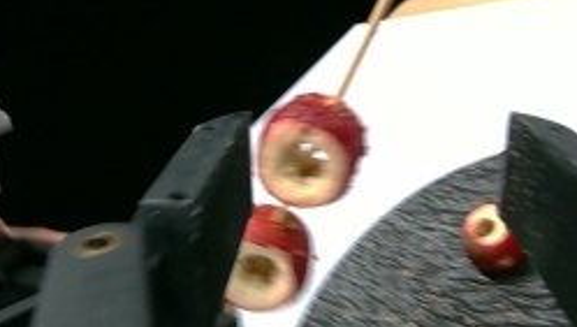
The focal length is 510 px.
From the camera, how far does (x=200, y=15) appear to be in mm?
1277

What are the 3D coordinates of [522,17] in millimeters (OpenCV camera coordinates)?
(197, -122, 398)

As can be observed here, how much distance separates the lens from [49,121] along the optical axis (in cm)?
114.2

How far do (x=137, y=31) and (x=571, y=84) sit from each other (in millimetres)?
1085

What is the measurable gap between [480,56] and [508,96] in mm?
77

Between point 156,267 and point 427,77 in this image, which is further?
point 427,77

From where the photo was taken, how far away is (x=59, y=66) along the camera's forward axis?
1132 mm

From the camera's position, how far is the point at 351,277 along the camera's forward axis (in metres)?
0.264

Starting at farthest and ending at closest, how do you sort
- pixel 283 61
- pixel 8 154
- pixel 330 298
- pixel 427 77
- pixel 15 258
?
pixel 283 61 > pixel 8 154 > pixel 427 77 > pixel 330 298 > pixel 15 258

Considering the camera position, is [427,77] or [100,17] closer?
[427,77]

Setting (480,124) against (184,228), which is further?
(480,124)

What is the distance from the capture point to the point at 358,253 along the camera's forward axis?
27.1cm

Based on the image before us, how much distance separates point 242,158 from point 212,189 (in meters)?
0.017

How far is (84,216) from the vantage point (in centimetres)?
120.2

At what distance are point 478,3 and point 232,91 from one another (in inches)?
36.82

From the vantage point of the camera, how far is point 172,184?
0.078m

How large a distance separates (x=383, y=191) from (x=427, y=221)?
7.7cm

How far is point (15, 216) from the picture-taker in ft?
3.700

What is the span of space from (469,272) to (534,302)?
3.5cm

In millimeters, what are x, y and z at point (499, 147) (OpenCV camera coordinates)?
(128, -10, 295)

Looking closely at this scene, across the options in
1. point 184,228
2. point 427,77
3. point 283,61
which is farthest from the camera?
point 283,61

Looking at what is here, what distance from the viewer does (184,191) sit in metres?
0.076

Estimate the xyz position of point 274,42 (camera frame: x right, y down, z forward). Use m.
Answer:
(-0.037, -0.338, 1.395)
